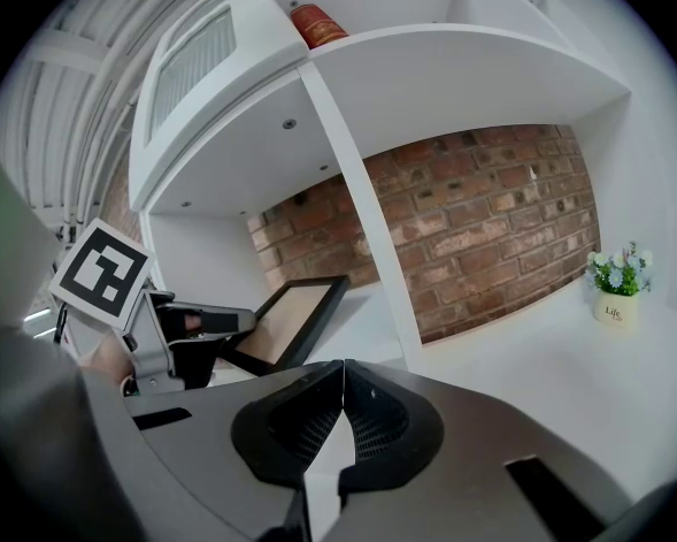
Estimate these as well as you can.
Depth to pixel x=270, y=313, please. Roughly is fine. That's 0.21 m.
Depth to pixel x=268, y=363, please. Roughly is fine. That's 0.14 m.
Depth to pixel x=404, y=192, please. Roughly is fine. That's 0.37 m.
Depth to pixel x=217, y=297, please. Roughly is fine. That's 0.25 m.
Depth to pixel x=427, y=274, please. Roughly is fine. That's 0.39 m.
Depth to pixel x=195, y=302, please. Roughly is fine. That's 0.21 m.
